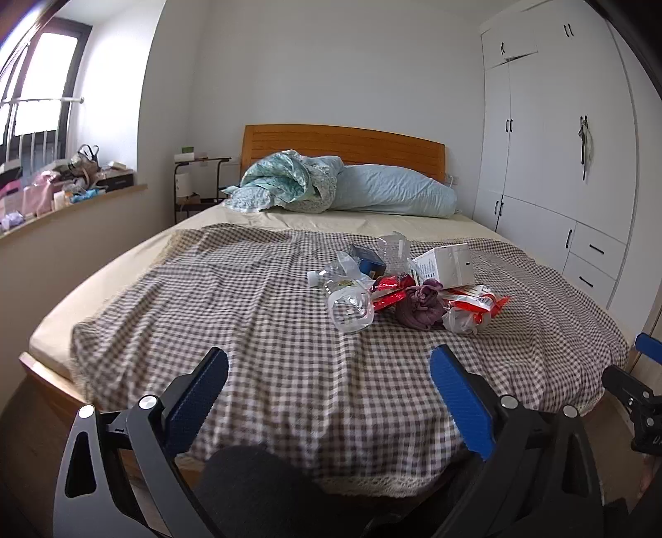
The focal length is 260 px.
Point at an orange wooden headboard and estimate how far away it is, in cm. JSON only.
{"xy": [344, 143], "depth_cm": 186.2}
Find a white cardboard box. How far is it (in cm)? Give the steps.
Location: (449, 265)
Opposite edges: (438, 246), (445, 289)
Apparent size = √((445 − 438)² + (289 − 246)²) = 44 px
Real size ≈ 7.1 cm
Depth = focal length × real size / apparent size = 260 × 7.1 / 44 = 42.0 cm
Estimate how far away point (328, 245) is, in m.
0.82
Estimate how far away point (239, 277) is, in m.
0.52
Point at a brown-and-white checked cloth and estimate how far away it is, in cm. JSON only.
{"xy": [257, 315], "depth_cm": 40.1}
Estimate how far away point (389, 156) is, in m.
1.90
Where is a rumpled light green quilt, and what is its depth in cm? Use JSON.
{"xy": [286, 182], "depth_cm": 121.8}
